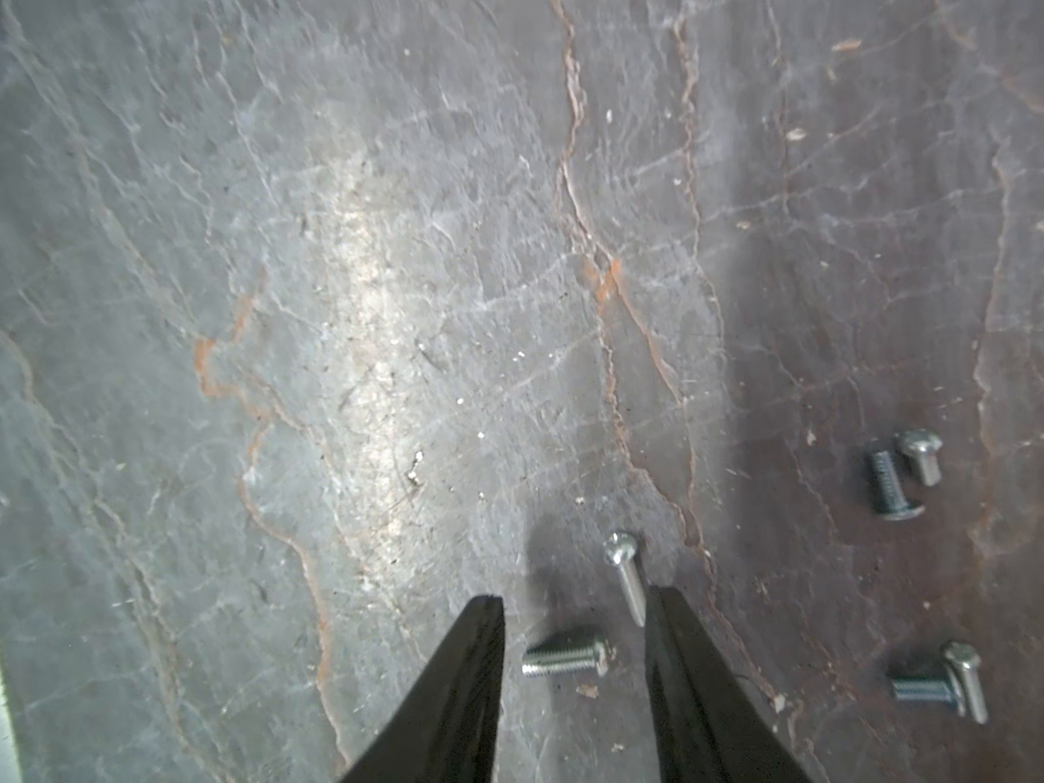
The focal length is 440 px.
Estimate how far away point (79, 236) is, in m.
0.104
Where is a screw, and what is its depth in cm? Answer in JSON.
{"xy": [621, 545], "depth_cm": 11.7}
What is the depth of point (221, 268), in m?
0.106
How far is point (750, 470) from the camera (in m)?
0.116
